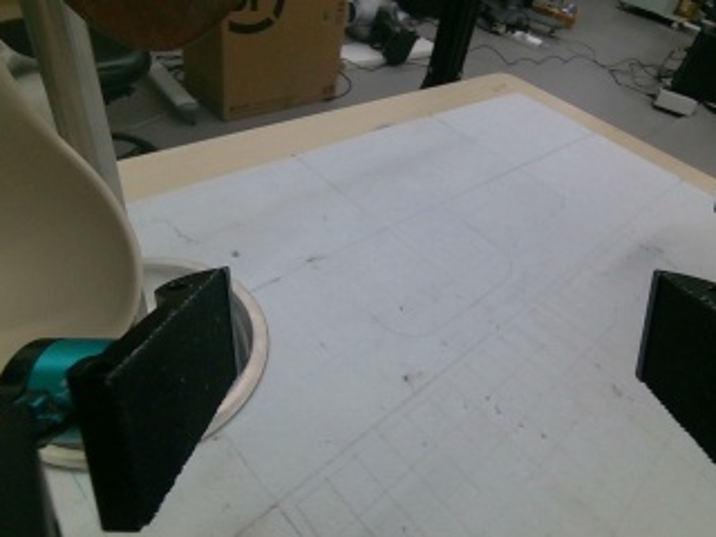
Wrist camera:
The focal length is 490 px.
The photo places the spot at (126, 32) at a depth of 14.7 cm.
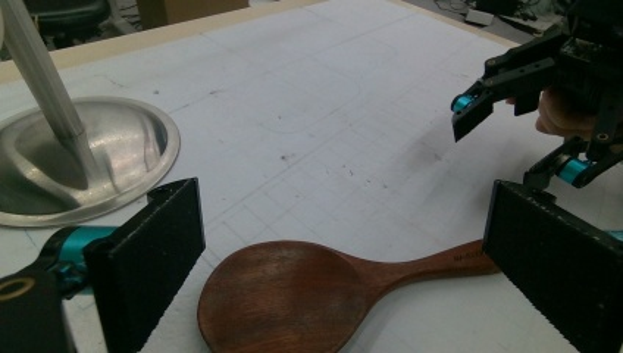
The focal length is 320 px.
The photo places the spot at (435, 105) at a depth of 37.1 cm.
